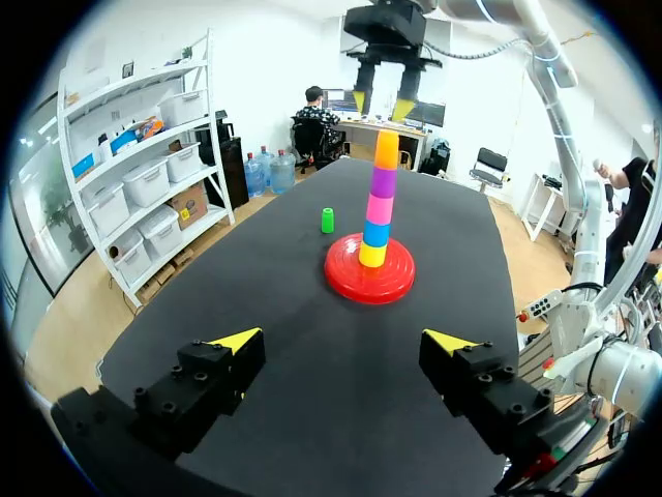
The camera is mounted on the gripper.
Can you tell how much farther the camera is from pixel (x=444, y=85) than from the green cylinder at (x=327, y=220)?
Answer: 168.0 centimetres.
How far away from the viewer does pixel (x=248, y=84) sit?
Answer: 169.5 centimetres.
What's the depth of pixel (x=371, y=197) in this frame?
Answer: 32.0 centimetres.
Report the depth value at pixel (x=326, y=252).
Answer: 45.1 centimetres.
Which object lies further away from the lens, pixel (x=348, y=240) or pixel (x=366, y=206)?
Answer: Pixel (x=366, y=206).
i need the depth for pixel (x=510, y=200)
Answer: 250.4 centimetres.
